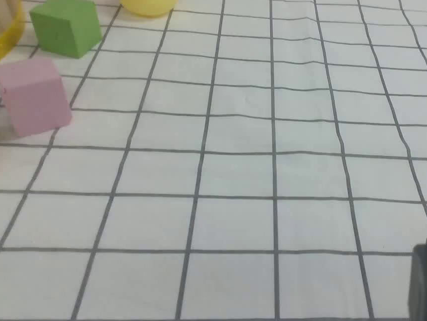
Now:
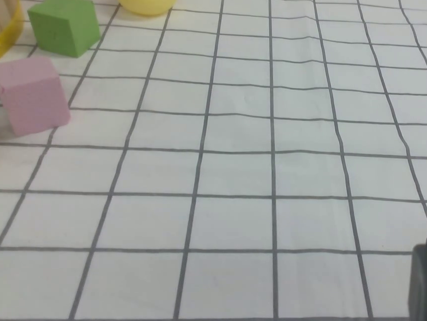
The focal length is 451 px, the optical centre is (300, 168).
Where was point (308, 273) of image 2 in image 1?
[309, 274]
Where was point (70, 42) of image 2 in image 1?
[71, 43]
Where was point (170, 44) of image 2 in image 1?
[171, 45]
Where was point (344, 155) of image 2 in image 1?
[345, 156]
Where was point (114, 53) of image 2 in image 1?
[115, 54]
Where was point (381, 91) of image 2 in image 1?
[382, 92]
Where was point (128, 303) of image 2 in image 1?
[130, 303]
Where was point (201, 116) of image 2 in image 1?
[203, 117]
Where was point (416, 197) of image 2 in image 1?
[417, 198]
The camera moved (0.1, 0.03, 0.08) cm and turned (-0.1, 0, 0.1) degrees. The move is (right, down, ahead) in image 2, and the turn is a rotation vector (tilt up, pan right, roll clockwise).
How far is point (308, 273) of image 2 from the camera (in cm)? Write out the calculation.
In image 1: (309, 274)
Lens distortion: small
With the camera's turn undone = (309, 274) rotated by (0.1, 0, -0.1) degrees = (309, 273)
Shift in x = 309 − 308 = 1 px, too small to triangulate
Estimated depth ≈ 25.5 cm
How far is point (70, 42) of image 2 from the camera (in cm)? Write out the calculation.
In image 1: (71, 43)
Lens distortion: small
With the camera's turn undone = (71, 43) rotated by (0.1, 0, -0.1) degrees = (71, 43)
Shift in x = 71 − 70 = 1 px, too small to triangulate
Estimated depth ≈ 37.2 cm
